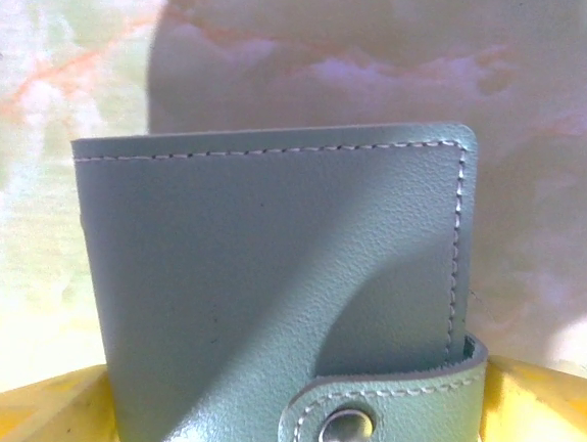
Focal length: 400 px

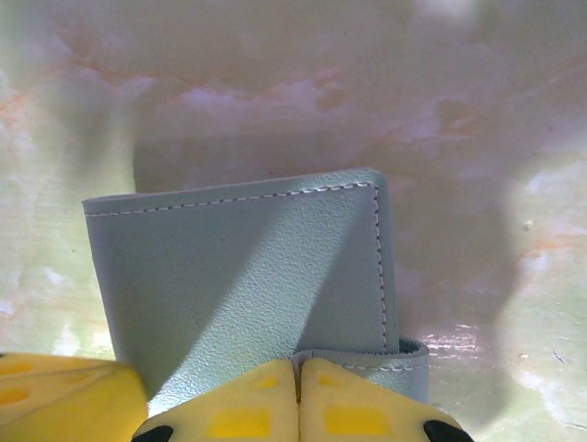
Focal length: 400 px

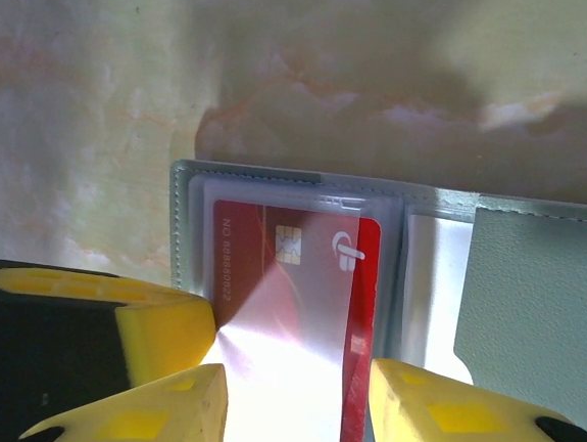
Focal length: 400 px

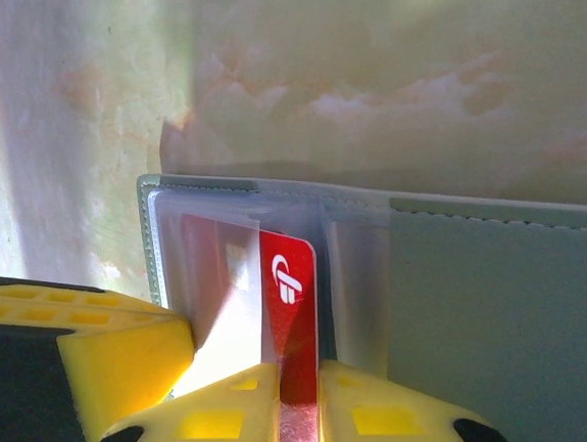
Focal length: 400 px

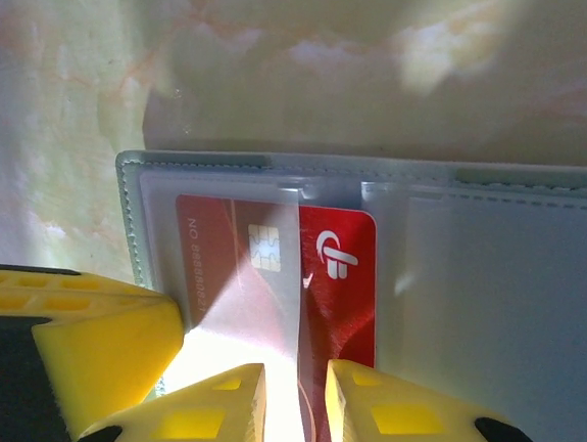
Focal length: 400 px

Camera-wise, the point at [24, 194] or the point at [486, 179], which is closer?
the point at [486, 179]

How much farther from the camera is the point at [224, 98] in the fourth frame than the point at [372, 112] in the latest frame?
3.2 cm

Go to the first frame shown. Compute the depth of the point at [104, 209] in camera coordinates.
~6.6 cm

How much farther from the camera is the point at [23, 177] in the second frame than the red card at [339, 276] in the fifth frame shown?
3.0 cm

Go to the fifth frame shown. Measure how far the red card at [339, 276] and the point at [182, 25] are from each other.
~7.7 cm

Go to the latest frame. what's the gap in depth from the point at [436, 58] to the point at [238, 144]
~3.2 cm

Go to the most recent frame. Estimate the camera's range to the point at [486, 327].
~7.6 cm

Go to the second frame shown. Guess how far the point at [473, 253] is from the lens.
~10.0 cm

